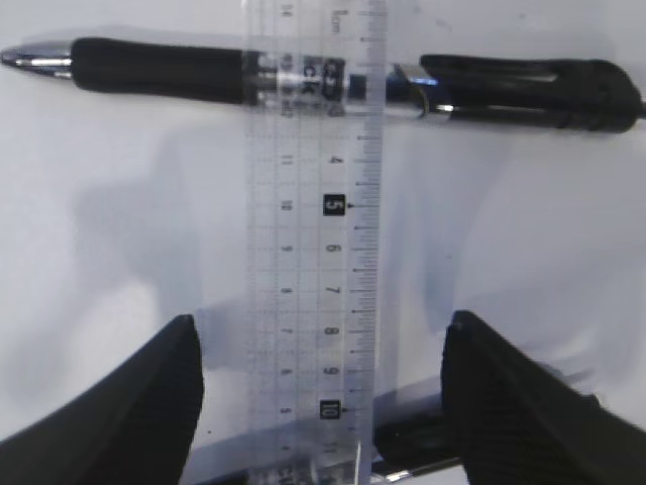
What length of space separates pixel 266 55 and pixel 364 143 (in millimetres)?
30

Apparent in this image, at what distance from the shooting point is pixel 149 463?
0.088 m

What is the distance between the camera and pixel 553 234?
0.413ft

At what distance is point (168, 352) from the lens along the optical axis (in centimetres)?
9.7

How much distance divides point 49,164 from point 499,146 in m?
0.107

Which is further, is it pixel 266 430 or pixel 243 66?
pixel 266 430

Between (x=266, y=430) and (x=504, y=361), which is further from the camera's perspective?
(x=266, y=430)

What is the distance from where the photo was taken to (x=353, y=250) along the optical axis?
124 mm

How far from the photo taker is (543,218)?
0.125m

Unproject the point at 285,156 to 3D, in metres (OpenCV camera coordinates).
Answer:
(-0.010, -0.016, 0.119)

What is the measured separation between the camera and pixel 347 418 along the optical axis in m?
0.130

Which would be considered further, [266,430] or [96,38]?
[266,430]

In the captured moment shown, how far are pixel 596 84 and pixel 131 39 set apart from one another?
0.345 feet

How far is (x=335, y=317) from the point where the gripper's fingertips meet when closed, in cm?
0.7

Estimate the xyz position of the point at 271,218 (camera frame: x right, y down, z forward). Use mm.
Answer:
(-13, -1, 122)

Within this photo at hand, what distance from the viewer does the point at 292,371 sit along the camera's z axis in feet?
0.424

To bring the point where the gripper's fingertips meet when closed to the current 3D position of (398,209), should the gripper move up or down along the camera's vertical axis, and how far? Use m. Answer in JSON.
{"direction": "up", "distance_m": 0.029}

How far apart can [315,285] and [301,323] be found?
0.011 meters

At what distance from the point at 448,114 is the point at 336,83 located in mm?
27

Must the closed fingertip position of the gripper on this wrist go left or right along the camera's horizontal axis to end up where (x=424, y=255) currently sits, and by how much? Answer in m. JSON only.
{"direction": "right", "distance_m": 0.026}

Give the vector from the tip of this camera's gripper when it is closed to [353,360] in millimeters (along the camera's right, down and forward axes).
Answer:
(9, 10, 7)

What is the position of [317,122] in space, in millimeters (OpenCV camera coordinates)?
(-2, -24, 117)

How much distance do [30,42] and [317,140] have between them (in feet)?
0.222

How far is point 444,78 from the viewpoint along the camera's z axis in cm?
11.0

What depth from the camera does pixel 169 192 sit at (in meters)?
0.119
